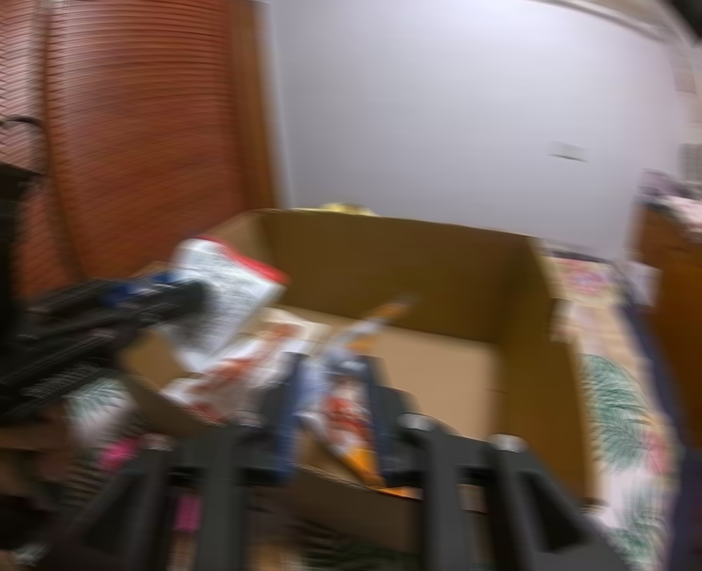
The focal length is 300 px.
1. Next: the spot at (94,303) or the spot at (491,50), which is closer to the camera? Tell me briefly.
The spot at (94,303) is nearer.
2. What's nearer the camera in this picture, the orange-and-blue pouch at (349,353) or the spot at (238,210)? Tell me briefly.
That's the orange-and-blue pouch at (349,353).
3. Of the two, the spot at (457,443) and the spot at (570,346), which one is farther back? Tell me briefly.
The spot at (570,346) is the farther one.
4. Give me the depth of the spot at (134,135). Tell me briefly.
It's roughly 0.609 m from the lens.
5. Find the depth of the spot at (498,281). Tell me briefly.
Approximately 0.266 m.
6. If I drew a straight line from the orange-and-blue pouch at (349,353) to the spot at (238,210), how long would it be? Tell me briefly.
roughly 1.095 m
